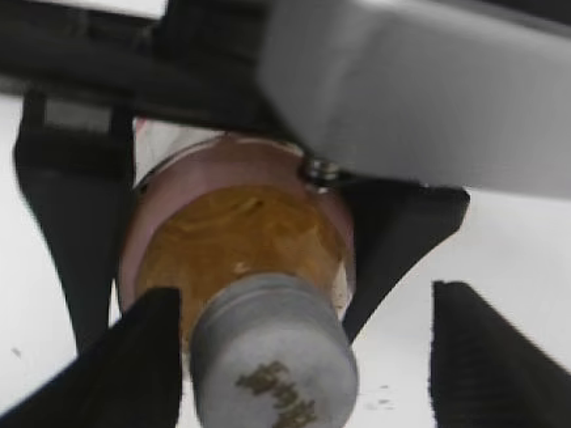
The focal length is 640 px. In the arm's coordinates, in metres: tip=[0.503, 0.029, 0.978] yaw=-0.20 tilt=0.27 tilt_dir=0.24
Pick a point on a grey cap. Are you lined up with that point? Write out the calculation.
Grey cap: pixel (276, 369)
Going straight down, the gripper lands at: (311, 335)
Gap right in the image ≈ -0.008 m
Gap up in the image ≈ 0.001 m
Image right, in the arm's axes = (cos(yaw), sin(yaw)) = (cos(-0.20), sin(-0.20)) = (0.980, -0.199)
Image up, in the arm's axes = (-sin(yaw), cos(yaw)) = (0.199, 0.980)
Move = gap right × image right + gap up × image up = -0.008 × (0.980, -0.199) + 0.001 × (0.199, 0.980) = (-0.008, 0.003) m
Goal = tip + move = (0.503, 0.029) + (-0.008, 0.003) = (0.495, 0.032) m
Length of the move = √((-0.008)² + 0.003²) = 0.009 m
Lined up (within 0.02 m)? 0.009 < 0.02, so yes
